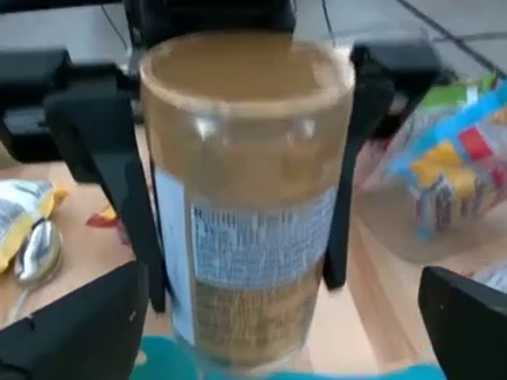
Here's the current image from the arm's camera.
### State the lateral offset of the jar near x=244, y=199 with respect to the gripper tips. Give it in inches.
Left: 0.4 inches.

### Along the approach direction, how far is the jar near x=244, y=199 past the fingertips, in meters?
Approximately 0.011 meters.

